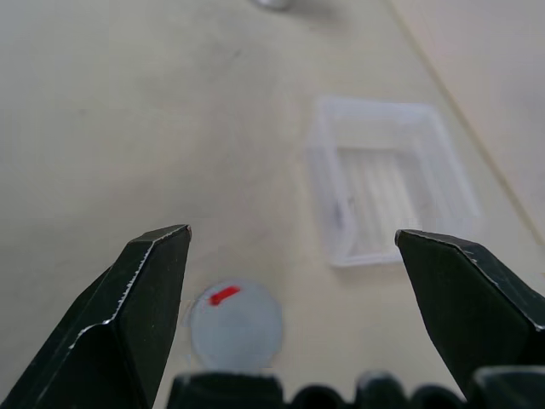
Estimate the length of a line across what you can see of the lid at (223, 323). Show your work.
Real span ≈ 5.2 cm
Endpoints: (186, 320), (282, 329)
Span in the image = √((282 - 186)² + (329 - 320)²) = 96 px
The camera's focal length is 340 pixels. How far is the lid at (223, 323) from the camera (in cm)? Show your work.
Depth = focal length · real span / span in the image = 340 · 5.2 / 96 = 18.4 cm
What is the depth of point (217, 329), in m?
0.173
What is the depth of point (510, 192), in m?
0.307
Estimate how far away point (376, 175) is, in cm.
26.1
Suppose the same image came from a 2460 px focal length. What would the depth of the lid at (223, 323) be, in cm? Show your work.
Depth = focal length · real span / span in the image = 2460 · 5.2 / 96 = 133.2 cm
